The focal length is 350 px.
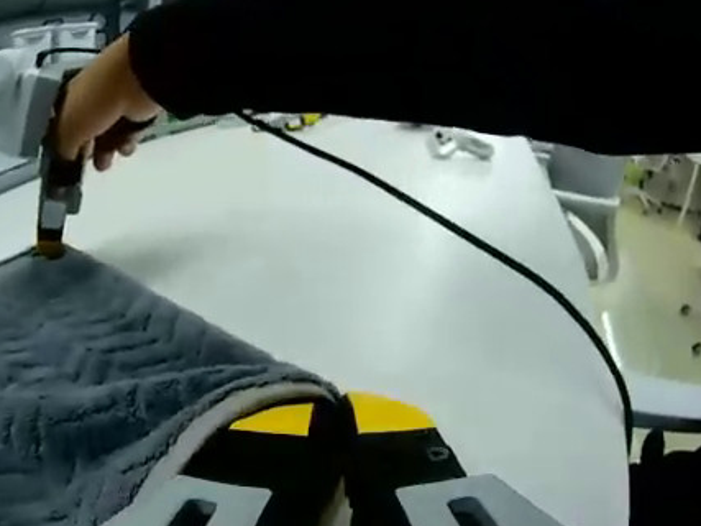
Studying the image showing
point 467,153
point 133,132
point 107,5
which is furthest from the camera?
point 107,5

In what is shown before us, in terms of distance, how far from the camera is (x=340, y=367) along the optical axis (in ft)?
0.549

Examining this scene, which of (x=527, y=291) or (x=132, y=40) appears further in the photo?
(x=527, y=291)

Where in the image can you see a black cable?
(458,232)

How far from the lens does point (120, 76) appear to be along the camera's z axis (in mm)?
150

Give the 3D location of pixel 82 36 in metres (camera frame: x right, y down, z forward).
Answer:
(-1.548, -1.303, 1.245)

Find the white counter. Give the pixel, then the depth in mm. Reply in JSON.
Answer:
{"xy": [340, 244], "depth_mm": 289}

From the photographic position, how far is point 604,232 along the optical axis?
2.238 ft

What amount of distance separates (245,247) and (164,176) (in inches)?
13.81

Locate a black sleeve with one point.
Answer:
(453,12)

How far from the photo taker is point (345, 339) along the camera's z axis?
0.610ft

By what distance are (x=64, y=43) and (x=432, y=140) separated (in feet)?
6.854

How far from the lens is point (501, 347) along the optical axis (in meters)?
0.175

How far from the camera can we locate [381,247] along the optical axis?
0.923ft

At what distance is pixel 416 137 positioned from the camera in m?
0.821

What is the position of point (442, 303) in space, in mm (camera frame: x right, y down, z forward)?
(58, 26, 214)

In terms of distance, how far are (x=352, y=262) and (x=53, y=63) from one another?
6.999 feet

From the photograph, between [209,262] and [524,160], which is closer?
[209,262]

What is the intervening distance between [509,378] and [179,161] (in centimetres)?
69.0

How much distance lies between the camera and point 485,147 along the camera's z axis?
584 millimetres
